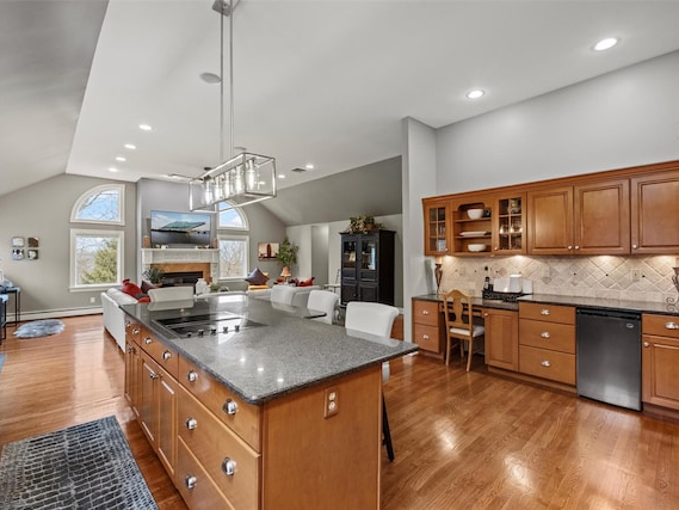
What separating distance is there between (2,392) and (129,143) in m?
3.83

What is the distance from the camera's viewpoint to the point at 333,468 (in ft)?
4.70

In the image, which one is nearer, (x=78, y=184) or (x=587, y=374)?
(x=587, y=374)

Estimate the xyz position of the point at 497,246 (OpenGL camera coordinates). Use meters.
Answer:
(1.91, 0.10, -4.09)

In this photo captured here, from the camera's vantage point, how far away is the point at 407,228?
4552mm

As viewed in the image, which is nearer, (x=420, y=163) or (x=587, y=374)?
(x=587, y=374)

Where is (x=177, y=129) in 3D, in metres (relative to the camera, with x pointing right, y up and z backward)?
(-2.33, 1.80, -5.03)

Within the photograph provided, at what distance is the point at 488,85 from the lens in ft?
11.9

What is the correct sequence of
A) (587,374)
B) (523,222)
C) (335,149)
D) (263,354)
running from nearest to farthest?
(263,354)
(587,374)
(523,222)
(335,149)

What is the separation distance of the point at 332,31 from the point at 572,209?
2.92m

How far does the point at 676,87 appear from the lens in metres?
3.06

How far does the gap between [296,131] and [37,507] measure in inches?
182

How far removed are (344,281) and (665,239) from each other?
5856 mm

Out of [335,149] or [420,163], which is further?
[335,149]

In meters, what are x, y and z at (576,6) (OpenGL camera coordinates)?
(1.74, 1.82, -2.46)

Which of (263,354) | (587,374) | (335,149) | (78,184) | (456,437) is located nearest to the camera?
(263,354)

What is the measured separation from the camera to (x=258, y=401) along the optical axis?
1.14 m

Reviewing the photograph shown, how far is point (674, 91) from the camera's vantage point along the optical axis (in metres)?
3.06

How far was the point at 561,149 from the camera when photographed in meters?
3.79

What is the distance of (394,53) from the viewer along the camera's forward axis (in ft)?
10.1

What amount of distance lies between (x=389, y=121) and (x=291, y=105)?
1.32m

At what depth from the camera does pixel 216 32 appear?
2831 millimetres

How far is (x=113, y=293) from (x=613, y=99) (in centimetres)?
716
